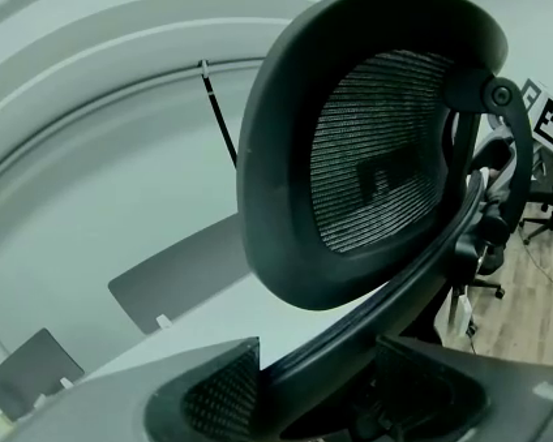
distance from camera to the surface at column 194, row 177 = 37.4 inches
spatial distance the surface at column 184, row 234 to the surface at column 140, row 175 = 13.4 inches
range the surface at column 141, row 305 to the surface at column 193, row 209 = 19.5 inches
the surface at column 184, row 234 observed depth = 37.1 inches
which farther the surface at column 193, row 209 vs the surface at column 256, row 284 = The surface at column 193, row 209
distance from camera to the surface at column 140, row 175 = 33.0 inches
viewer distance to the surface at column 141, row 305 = 24.0 inches
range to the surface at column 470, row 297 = 31.6 inches
